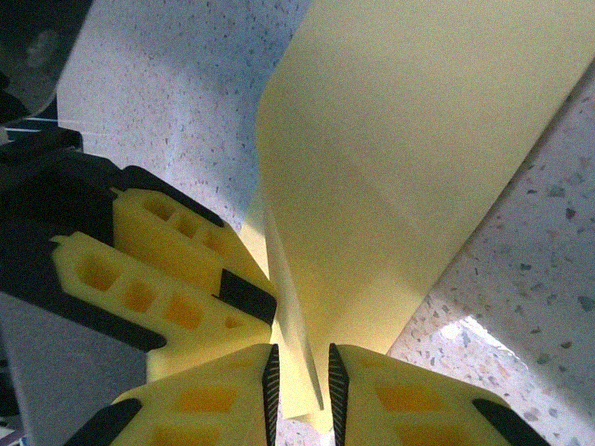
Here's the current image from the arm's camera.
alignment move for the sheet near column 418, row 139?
Shift 3.5 centimetres to the right and 4.7 centimetres up.
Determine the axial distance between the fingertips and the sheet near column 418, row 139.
4.2 centimetres along the approach axis.
